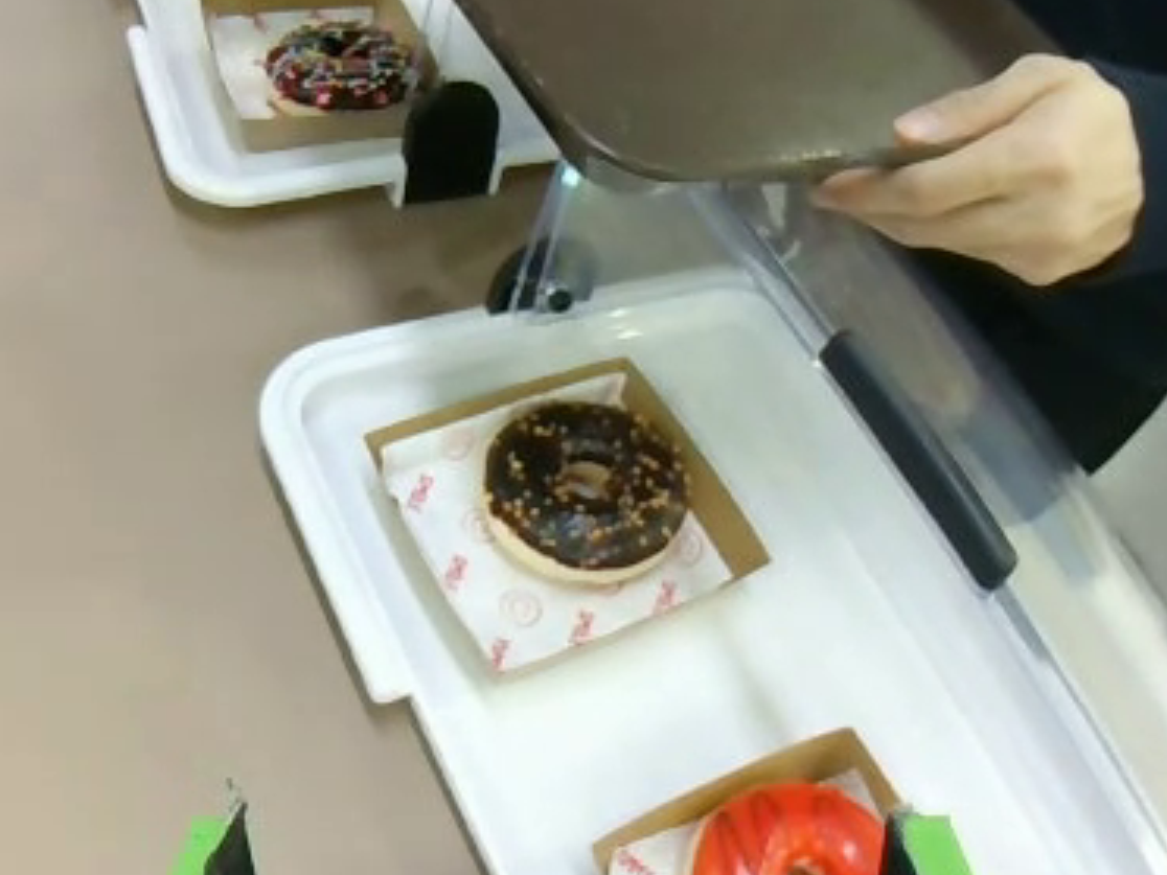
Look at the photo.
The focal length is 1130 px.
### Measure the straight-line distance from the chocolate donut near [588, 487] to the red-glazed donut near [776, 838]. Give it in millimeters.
176 millimetres

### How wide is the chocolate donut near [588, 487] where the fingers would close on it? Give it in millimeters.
90 millimetres

